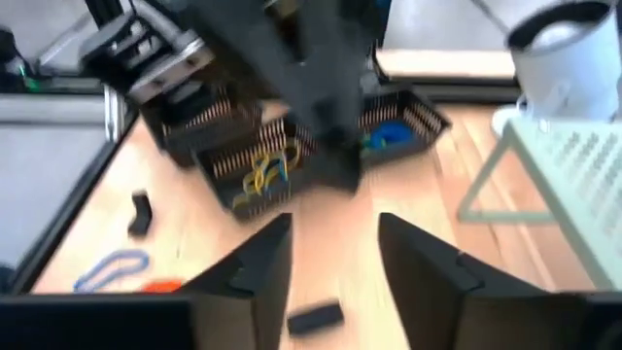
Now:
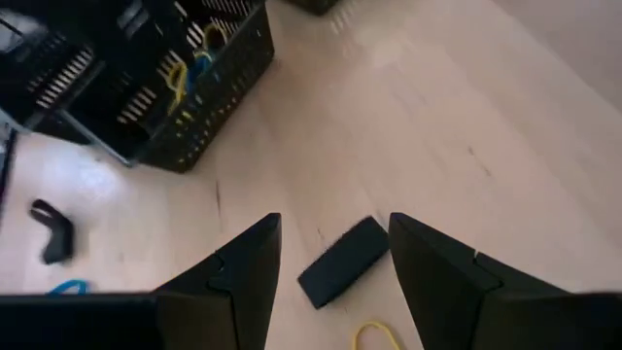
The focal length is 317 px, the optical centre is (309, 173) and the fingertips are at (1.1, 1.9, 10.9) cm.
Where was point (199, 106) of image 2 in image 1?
[273, 192]
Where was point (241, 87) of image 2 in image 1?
[295, 189]
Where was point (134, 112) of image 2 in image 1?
[224, 168]
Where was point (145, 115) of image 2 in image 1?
[228, 173]
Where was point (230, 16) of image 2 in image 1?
[307, 145]
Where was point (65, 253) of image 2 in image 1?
[143, 232]
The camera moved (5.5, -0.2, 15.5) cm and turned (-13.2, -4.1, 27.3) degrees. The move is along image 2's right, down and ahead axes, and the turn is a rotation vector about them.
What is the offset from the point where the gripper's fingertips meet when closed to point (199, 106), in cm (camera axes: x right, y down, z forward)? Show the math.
Match in image 1: (273, 192)
Lens distortion: small
Corrected for the turn = (273, 192) rotated by (13.2, 4.1, -27.3) degrees = (290, 130)
Parallax in x = 290 - 199 = 91 px
Pixels from centre = 290 - 309 = -19 px
Depth = (focal length · move right - pixels from centre · move ahead) / parallax = (317 · 5.5 - (-19) · 15.5) / 91 = (1743.5 - (-294.5)) / 91 = 2038 / 91 = 22.4 cm
Right of the camera = (x - centre x) · depth / focal length = (199 - 309) · 22.4 / 317 = -7.8 cm
Down from the camera = (y - centre y) · depth / focal length = (106 - 173) · 22.4 / 317 = -4.7 cm
From the fingertips = (right, down, depth) - fingertips = (-7.8, -4.7, 22.4) - (1.1, 1.9, 10.9) = (-8.9, -6.6, 11.5) cm
Between the fingers? no
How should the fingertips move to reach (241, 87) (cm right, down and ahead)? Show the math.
Match in image 1: (295, 189)
Lens distortion: small
Corrected for the turn = (295, 189) rotated by (13.2, 4.1, -27.3) degrees = (309, 117)
Parallax in x = 309 - 241 = 68 px
Pixels from centre = 309 - 309 = 0 px
Depth = (focal length · move right - pixels from centre · move ahead) / parallax = (317 · 5.5 - 0 · 15.5) / 68 = (1743.5 - 0) / 68 = 1743.5 / 68 = 25.6 cm
Right of the camera = (x - centre x) · depth / focal length = (241 - 309) · 25.6 / 317 = -5.5 cm
Down from the camera = (y - centre y) · depth / focal length = (87 - 173) · 25.6 / 317 = -6.9 cm
From the fingertips = (right, down, depth) - fingertips = (-5.5, -6.9, 25.6) - (1.1, 1.9, 10.9) = (-6.6, -8.8, 14.7) cm
Between the fingers? no
